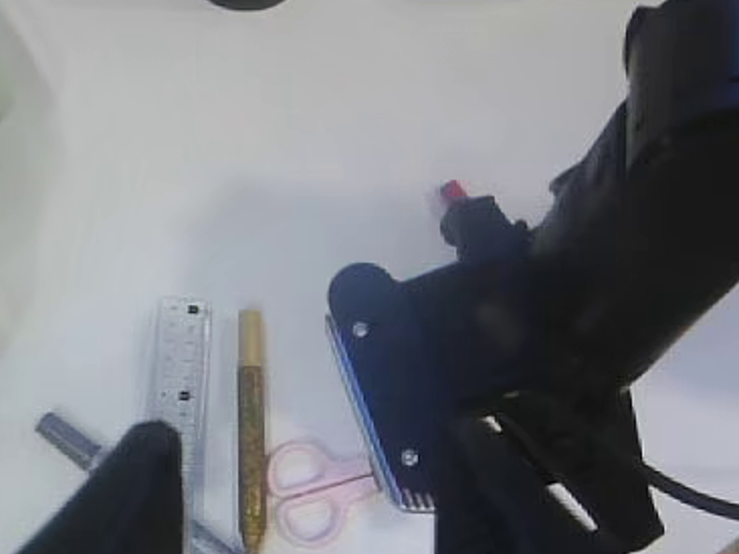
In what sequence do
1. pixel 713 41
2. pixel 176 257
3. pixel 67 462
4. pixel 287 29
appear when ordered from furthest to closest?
pixel 287 29
pixel 176 257
pixel 67 462
pixel 713 41

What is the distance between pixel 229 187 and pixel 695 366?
0.916 ft

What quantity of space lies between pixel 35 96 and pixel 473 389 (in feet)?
1.143

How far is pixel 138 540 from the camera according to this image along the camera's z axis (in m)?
0.092

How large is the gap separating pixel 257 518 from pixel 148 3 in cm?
32.0

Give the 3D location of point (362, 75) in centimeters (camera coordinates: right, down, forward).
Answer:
(-0.4, -12.4, 60.7)

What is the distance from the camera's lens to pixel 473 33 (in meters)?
0.629

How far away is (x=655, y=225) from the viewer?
11.21 inches

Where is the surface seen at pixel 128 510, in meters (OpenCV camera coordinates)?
(-0.023, 0.022, 0.094)

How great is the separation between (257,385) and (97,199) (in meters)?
0.143

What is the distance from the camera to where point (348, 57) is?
0.610 meters

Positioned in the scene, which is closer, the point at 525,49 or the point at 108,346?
the point at 108,346

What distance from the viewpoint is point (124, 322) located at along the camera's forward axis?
0.532 meters

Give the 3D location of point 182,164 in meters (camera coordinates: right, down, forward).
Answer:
(-0.109, -0.065, 0.569)

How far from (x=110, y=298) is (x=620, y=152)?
32.9cm

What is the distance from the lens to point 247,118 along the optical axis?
58.6 cm

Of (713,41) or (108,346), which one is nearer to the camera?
(713,41)

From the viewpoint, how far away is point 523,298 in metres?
0.360

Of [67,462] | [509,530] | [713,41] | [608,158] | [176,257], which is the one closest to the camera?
[509,530]

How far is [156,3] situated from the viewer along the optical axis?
60.6cm

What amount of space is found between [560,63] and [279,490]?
0.317 metres

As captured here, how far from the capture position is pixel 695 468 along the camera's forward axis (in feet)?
1.801

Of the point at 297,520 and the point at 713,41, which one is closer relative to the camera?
the point at 713,41
